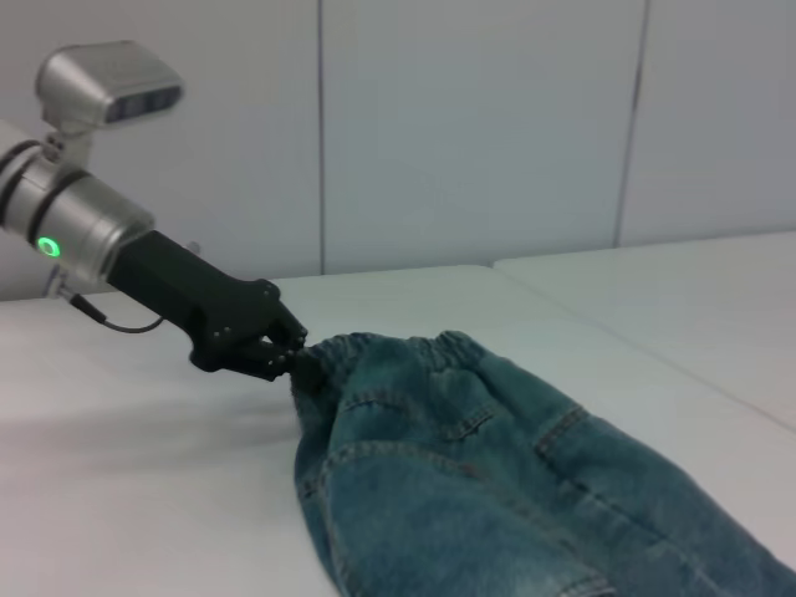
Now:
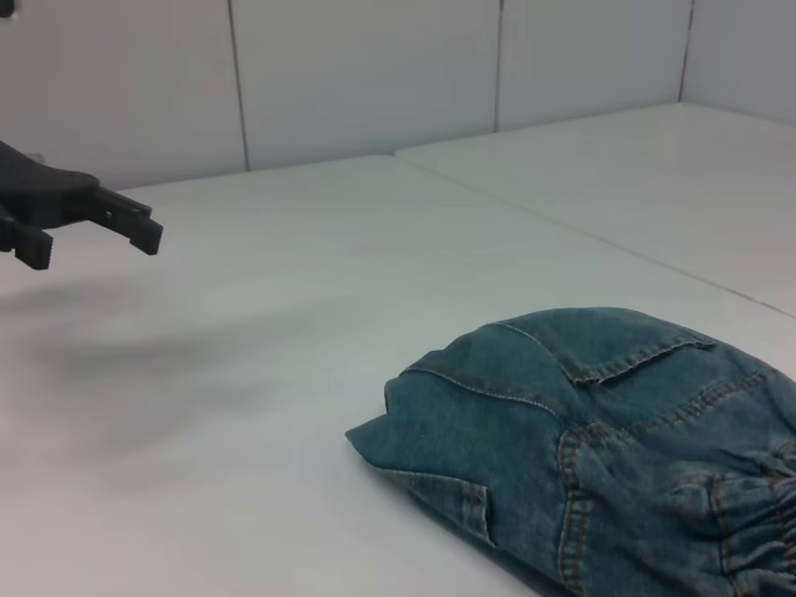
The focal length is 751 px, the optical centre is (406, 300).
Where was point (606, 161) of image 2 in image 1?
[756, 294]
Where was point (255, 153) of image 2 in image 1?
[333, 254]
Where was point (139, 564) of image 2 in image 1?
out of view
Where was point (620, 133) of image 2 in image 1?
[770, 260]
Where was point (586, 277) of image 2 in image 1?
[742, 472]
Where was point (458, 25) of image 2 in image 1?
[579, 125]
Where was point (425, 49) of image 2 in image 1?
[539, 150]
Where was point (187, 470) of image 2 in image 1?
out of view
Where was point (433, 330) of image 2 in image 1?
hidden
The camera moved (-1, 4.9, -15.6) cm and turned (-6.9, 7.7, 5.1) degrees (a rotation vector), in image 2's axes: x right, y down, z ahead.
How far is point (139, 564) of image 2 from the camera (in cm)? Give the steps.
In image 1: out of view, so can't triangulate
Depth by eye ≈ 35.3 cm
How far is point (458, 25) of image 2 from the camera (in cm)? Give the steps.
In image 1: (579, 125)
Lens distortion: small
Corrected for the turn = (579, 125) rotated by (6.9, -7.7, -5.1) degrees = (459, 20)
Parallax in y = 20 - 25 = -5 px, too small to triangulate
Depth by eye ≈ 103.3 cm
